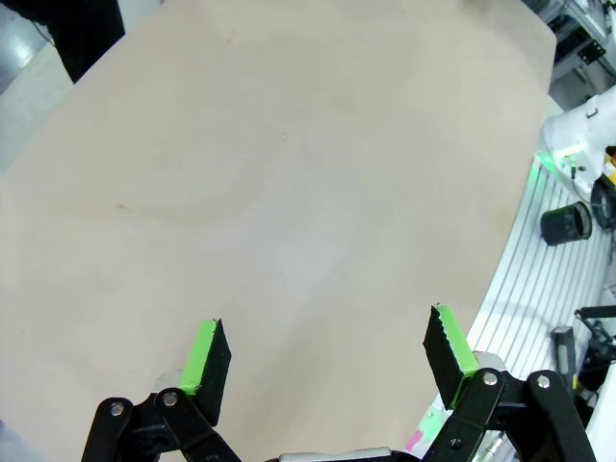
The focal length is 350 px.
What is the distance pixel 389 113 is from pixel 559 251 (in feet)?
1.841

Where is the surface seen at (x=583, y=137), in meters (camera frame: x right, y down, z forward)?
(0.637, -0.229, 0.603)

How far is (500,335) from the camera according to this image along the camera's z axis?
0.588 m

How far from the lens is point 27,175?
0.328 meters

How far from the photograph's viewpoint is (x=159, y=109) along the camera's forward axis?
37.7 centimetres

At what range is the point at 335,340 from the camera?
0.376 m

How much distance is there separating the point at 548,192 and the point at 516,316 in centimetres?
30.9

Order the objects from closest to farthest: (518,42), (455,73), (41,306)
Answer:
(41,306)
(455,73)
(518,42)

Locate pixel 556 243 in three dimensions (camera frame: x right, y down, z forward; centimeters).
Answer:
(54.9, 1.5, 63.3)

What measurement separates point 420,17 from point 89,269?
619 millimetres

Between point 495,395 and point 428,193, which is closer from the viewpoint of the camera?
point 495,395

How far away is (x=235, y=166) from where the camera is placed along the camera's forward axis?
0.385m

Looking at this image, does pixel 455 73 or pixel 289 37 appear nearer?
pixel 289 37

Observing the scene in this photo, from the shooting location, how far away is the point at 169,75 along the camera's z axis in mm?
387

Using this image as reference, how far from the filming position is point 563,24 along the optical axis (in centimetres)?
110.1

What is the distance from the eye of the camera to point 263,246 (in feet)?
1.236

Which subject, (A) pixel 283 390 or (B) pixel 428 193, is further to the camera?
(B) pixel 428 193

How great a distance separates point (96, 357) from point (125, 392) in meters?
0.049

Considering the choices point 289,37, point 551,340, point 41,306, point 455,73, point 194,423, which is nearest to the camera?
point 194,423

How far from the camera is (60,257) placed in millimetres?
325

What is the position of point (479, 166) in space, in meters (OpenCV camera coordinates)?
(0.251, -0.101, 0.461)

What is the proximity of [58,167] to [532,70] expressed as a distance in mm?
822

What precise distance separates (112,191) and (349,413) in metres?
0.371
